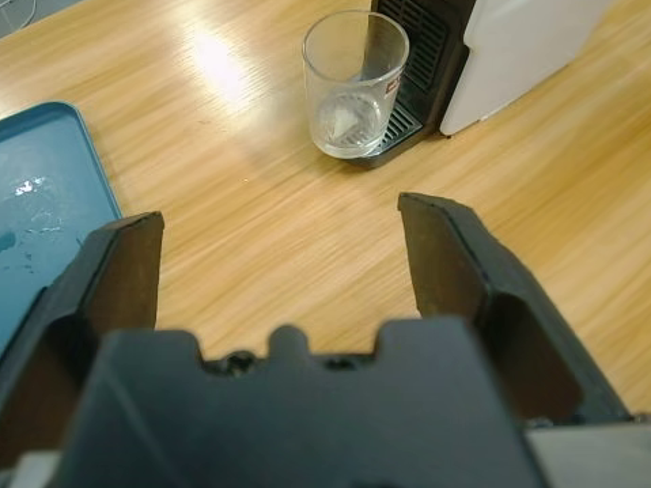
1. Which horizontal direction does the cup take toward the blue tray near (8, 197) in this image, right or left?
Left
2. On the screen, to get to the cup, which vertical direction does the blue tray near (8, 197) need to take?
Up
3. Is the measured width of the cup above 10 centimeters? (yes/no)
No
